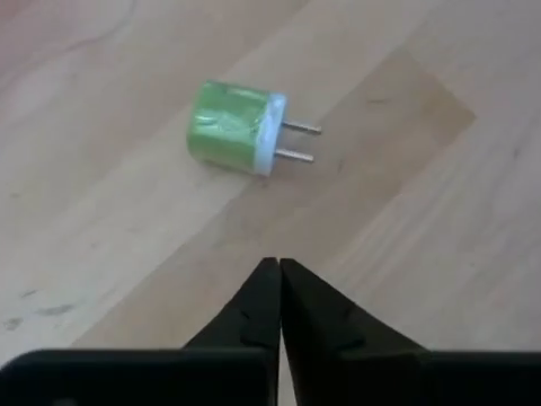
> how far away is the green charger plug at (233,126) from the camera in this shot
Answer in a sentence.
Relative to the camera, the green charger plug at (233,126) sits at a depth of 13.6 cm.
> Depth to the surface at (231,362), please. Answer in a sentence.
The surface at (231,362) appears at a camera distance of 3.5 cm.
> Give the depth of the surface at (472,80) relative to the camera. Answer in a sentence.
The surface at (472,80) appears at a camera distance of 16.9 cm.
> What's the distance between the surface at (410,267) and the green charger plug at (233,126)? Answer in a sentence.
Going straight from the surface at (410,267) to the green charger plug at (233,126) covers 9.1 cm.
